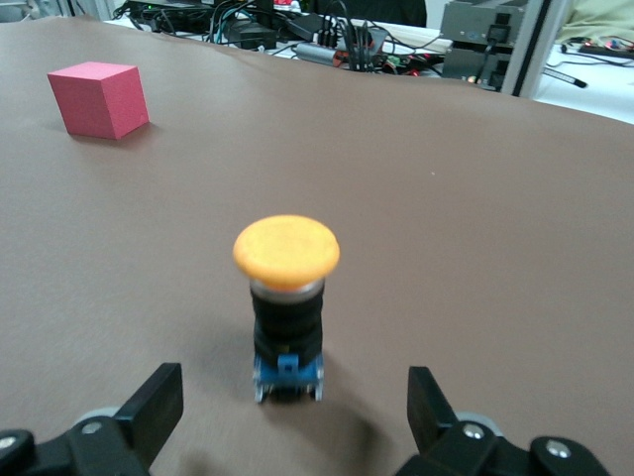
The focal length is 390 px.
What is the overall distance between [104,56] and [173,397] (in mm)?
768

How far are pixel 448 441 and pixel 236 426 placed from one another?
0.10m

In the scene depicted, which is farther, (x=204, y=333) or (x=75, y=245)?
(x=75, y=245)

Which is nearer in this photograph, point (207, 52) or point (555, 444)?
point (555, 444)

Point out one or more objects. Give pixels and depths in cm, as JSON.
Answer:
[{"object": "button", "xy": [286, 307], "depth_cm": 13.7}]

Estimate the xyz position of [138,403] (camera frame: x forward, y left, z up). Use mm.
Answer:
(119, 57, -50)

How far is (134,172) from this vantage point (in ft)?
1.11

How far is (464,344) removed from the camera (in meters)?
0.20

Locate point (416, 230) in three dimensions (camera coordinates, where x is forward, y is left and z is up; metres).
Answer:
(0.282, -0.071, 0.009)

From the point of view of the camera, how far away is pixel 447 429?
0.366 feet

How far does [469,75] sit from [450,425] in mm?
656

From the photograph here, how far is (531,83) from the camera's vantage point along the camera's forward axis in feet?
1.66

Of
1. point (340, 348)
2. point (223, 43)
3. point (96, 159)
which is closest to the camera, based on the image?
point (340, 348)

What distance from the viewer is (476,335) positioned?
0.20 meters

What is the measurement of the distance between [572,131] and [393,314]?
396 millimetres

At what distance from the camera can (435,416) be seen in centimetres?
11.5

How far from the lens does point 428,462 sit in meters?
0.09

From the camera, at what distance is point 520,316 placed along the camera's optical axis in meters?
0.22
